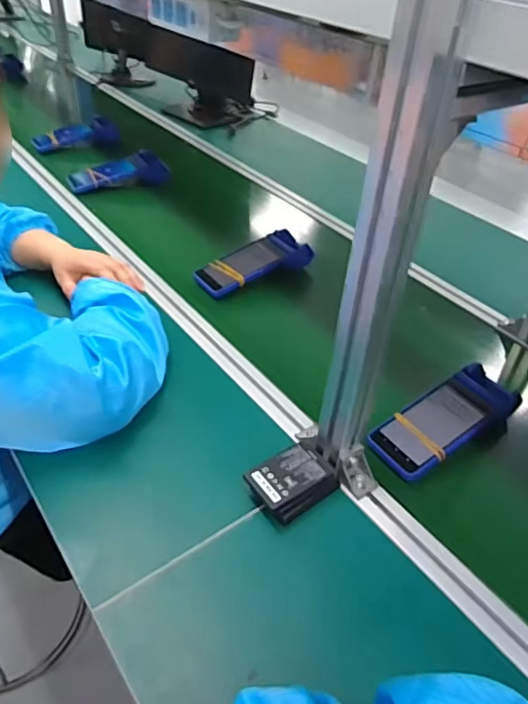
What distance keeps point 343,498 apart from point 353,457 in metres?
0.049

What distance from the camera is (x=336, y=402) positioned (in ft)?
1.963

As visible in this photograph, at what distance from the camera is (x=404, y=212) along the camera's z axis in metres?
0.447

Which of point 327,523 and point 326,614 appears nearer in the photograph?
point 326,614

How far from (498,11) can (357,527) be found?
49.5 cm

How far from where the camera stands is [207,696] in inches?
18.89

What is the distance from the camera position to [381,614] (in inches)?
21.99

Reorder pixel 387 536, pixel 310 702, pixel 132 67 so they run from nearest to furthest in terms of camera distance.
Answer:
pixel 310 702
pixel 387 536
pixel 132 67

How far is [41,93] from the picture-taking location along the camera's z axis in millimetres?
2103

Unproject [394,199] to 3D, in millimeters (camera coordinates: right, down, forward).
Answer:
(105, -122, 436)

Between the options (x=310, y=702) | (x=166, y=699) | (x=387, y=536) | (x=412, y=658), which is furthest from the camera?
(x=387, y=536)

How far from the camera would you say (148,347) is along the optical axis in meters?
0.737

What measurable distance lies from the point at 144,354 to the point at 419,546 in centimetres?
40.4

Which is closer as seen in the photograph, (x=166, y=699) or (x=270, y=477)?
(x=166, y=699)

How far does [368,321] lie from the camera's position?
1.685 feet

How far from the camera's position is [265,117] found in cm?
173.2

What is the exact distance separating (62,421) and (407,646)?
44.2 centimetres

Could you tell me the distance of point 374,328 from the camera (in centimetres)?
51.9

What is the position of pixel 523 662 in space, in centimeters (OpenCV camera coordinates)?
(24.4, 29.2, 51.2)

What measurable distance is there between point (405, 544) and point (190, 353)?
400mm

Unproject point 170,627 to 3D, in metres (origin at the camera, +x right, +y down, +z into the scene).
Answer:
(-0.089, 0.260, 0.514)

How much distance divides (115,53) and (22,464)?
178.2cm

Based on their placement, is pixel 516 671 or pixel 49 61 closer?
pixel 516 671
